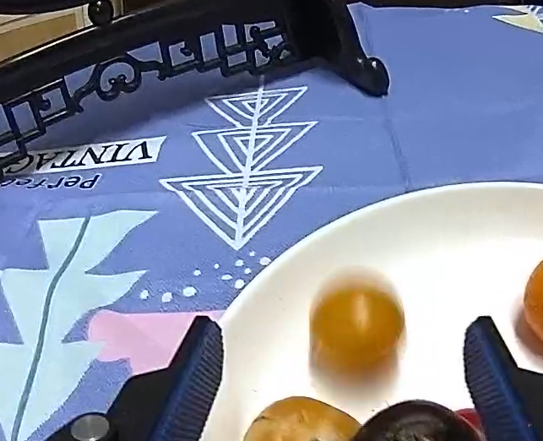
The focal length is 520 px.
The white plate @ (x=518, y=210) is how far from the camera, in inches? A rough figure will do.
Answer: 9 in
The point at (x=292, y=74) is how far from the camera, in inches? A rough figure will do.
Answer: 18 in
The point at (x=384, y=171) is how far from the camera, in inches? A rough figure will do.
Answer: 13 in
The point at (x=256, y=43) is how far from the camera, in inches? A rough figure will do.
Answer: 16 in
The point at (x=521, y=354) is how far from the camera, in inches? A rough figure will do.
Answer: 8 in
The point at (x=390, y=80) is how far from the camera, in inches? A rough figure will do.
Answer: 16 in
